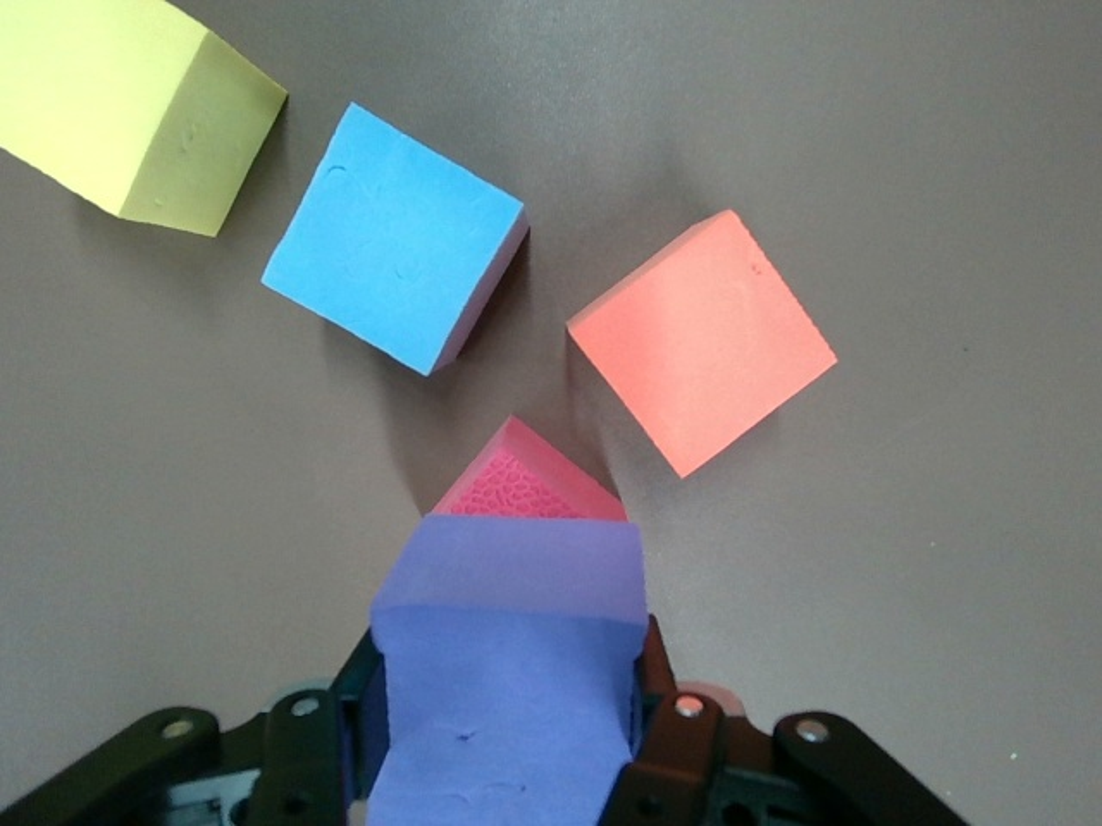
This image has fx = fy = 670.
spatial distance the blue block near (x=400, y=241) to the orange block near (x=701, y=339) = 9.7 centimetres
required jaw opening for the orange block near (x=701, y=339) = 6.1 centimetres
